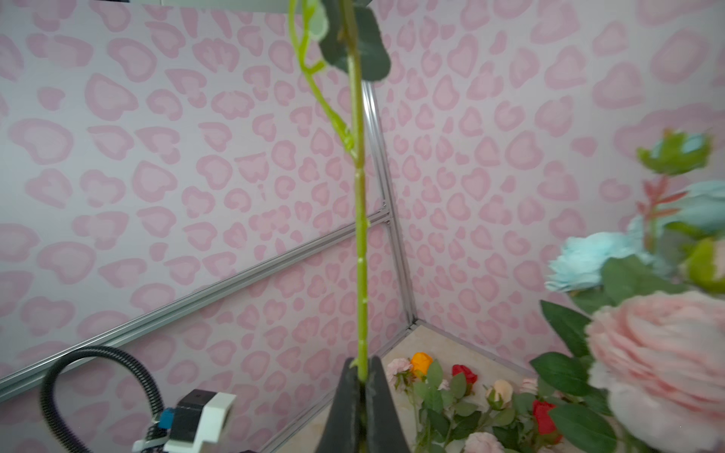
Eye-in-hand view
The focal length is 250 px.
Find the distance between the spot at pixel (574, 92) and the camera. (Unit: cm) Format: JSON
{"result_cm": 43.5}
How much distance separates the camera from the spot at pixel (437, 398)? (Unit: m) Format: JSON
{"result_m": 0.581}
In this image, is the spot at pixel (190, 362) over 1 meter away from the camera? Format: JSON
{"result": false}
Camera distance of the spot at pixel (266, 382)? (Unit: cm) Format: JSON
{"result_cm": 67.6}
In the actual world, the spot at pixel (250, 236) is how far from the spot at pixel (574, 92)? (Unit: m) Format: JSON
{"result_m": 0.711}
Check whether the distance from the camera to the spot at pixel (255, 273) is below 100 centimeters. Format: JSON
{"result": true}
